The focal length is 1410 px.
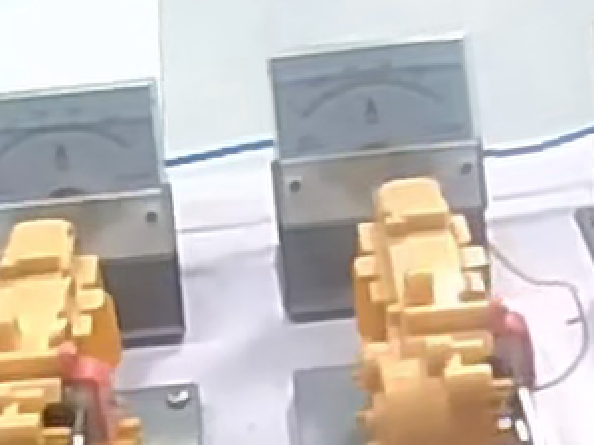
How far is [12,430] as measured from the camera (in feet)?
0.997

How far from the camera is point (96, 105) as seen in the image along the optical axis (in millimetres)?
425

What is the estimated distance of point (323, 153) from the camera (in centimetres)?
43.6

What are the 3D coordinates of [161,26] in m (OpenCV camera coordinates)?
(-0.073, -0.106, 0.753)

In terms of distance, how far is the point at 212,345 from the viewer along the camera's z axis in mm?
442

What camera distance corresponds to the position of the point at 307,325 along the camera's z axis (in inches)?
17.57

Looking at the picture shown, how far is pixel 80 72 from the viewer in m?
0.720

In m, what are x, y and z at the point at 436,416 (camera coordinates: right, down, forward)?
(0.030, 0.042, 0.313)

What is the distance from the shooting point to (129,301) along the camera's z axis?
439 mm

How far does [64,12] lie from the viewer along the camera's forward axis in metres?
0.770

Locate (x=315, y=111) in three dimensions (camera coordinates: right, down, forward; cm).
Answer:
(0.6, -3.4, 43.5)

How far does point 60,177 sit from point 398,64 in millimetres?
110

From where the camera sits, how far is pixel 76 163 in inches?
16.86
